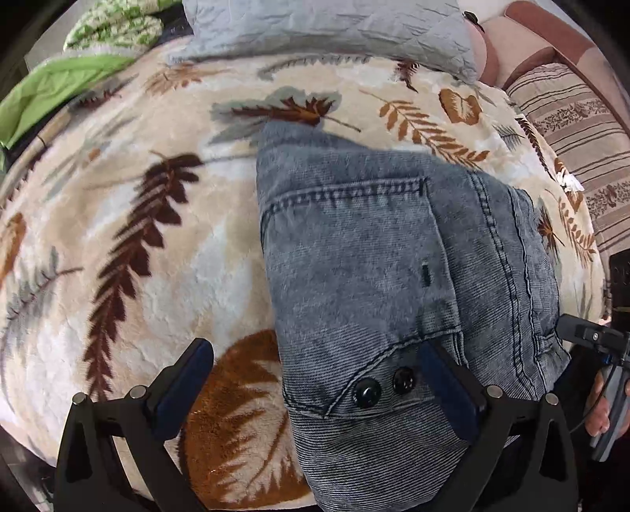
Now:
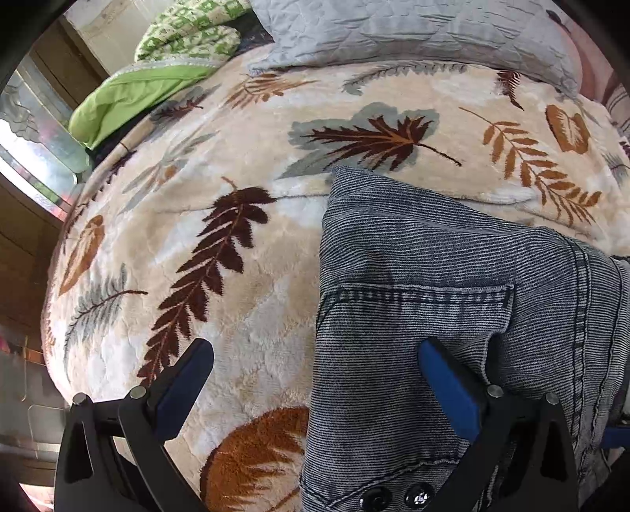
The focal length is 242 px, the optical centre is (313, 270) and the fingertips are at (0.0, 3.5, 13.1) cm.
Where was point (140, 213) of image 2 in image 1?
[68, 193]
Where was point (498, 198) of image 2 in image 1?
[395, 150]
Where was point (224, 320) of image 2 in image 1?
[169, 270]
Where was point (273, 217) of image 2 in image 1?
[204, 176]
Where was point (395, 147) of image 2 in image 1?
[303, 120]
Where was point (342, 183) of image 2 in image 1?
[271, 130]
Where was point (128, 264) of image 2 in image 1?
[59, 246]
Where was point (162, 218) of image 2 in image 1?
[92, 194]
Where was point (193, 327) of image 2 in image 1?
[137, 285]
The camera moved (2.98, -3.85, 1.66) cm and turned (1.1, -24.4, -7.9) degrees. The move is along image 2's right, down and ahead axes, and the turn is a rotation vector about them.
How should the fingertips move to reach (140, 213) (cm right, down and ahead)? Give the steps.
Match in image 1: (68, 193)
Lens distortion: too large to triangulate
Estimated depth ≈ 19.4 cm
Right of the camera ≈ -17.6 cm
Down from the camera ≈ -5.8 cm
Offset = (right, down, depth) − fingertips = (-17.6, -5.8, 19.4) − (0.0, 3.5, 13.1) = (-17.6, -9.3, 6.3) cm
If I closed now, would that point be between the fingertips? no
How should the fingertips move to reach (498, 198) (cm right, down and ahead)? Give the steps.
Match in image 1: (395, 150)
Lens distortion: too large to triangulate
Estimated depth ≈ 13.7 cm
Right of the camera ≈ 14.0 cm
Down from the camera ≈ -5.5 cm
Offset = (right, down, depth) − fingertips = (14.0, -5.5, 13.7) − (0.0, 3.5, 13.1) = (14.0, -9.0, 0.6) cm
If I closed now, would that point be between the fingertips? no
